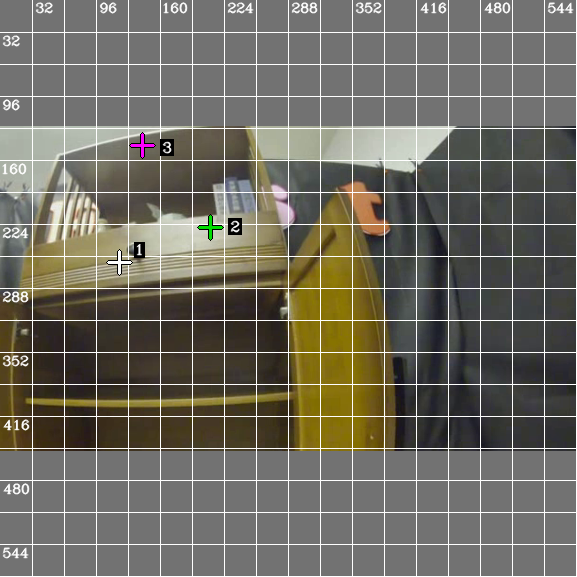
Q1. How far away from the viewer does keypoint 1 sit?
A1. approx. 46.7 cm

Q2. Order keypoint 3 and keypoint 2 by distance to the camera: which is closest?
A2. keypoint 2

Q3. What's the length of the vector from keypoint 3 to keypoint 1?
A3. approx. 51.3 cm

